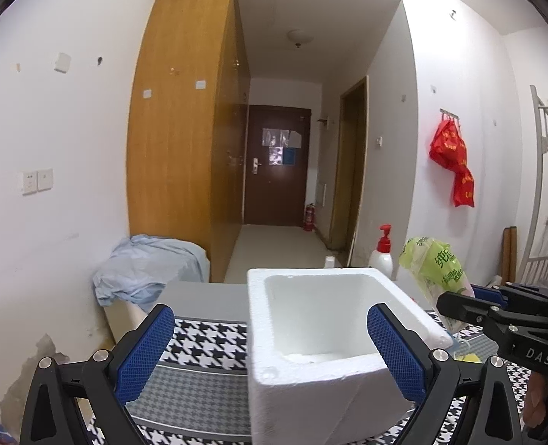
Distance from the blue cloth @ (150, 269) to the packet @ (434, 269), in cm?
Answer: 122 centimetres
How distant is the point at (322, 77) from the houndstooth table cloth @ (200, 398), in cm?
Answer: 404 centimetres
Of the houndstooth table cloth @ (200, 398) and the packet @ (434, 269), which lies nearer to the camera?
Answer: The packet
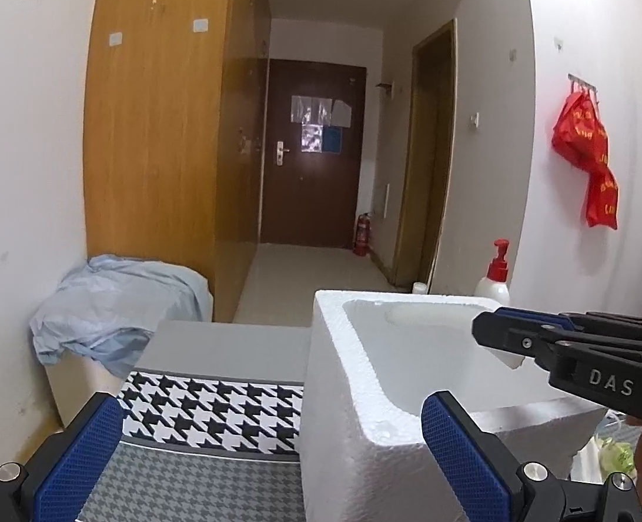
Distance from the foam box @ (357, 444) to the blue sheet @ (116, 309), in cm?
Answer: 112 centimetres
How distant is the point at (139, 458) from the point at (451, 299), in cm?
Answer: 33 centimetres
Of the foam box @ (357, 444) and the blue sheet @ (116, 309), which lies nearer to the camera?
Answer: The foam box
